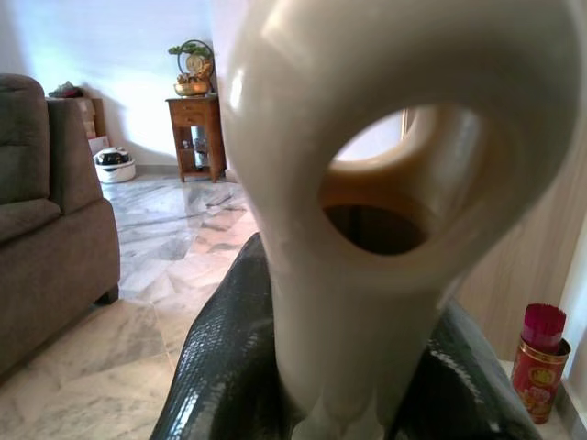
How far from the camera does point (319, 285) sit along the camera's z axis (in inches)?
2.45

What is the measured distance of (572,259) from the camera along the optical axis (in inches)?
37.28

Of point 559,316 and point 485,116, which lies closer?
point 485,116

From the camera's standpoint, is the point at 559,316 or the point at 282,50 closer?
the point at 282,50

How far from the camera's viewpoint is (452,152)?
64mm

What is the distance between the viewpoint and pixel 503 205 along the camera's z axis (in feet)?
0.20

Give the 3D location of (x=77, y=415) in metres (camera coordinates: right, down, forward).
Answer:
(-0.589, 0.534, 1.000)

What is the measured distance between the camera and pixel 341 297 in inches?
2.44

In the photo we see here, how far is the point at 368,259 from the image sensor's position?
2.41 inches

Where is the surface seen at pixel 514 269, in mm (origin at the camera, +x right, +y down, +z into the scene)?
(578, 138, 991)

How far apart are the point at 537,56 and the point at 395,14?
21 mm

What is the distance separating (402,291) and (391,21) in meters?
0.04

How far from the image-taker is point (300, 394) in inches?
2.43

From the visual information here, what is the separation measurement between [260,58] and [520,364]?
1075mm

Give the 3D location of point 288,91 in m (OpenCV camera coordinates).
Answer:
(-0.001, -0.018, 0.053)

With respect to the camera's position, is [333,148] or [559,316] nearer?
[333,148]

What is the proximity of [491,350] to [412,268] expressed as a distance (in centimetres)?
3.6

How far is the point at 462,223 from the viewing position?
0.06m

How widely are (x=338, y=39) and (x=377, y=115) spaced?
0.039 ft

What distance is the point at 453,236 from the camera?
0.06 m

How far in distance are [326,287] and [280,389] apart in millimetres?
19
